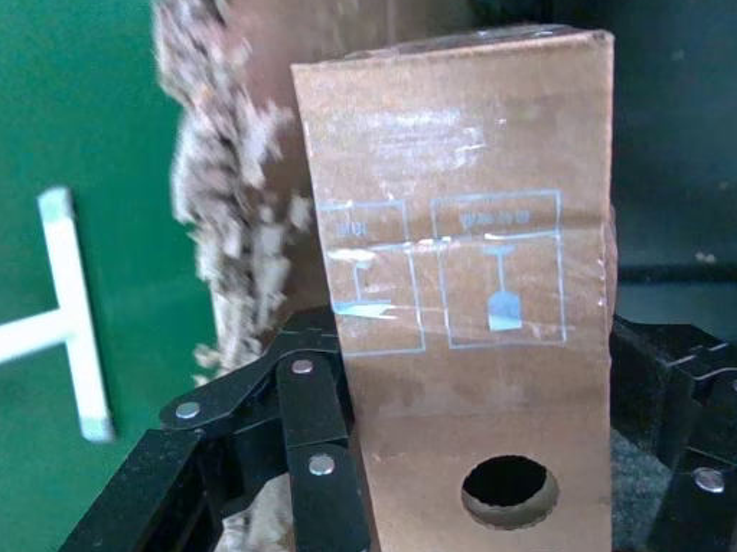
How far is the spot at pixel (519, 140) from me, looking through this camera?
0.110 metres
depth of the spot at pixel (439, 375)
0.130 metres
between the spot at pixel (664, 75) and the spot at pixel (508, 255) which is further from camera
the spot at pixel (664, 75)
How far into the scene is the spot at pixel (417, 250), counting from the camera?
0.121 metres
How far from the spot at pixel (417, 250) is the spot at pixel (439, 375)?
0.028 metres
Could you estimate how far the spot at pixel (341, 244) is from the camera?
0.122 metres
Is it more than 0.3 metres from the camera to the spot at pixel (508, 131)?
nope
